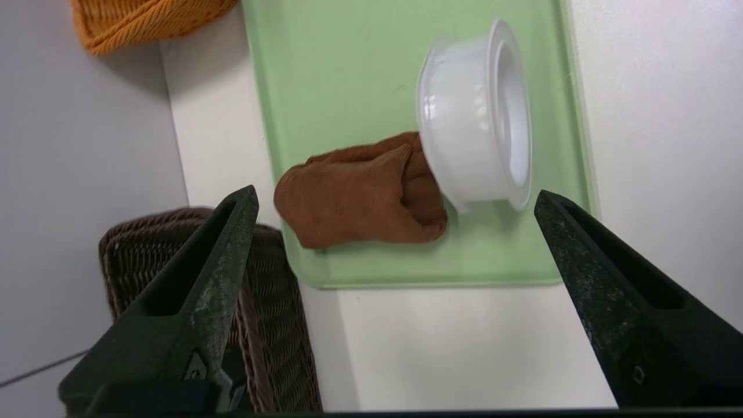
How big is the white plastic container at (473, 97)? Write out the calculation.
Real size ≈ 8.3 cm
Opposite edges: (469, 39), (478, 201)
Apparent size = √((478 − 469)² + (201 − 39)²) = 162 px
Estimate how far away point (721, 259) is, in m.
0.212
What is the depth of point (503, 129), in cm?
18.6
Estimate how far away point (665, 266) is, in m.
0.226
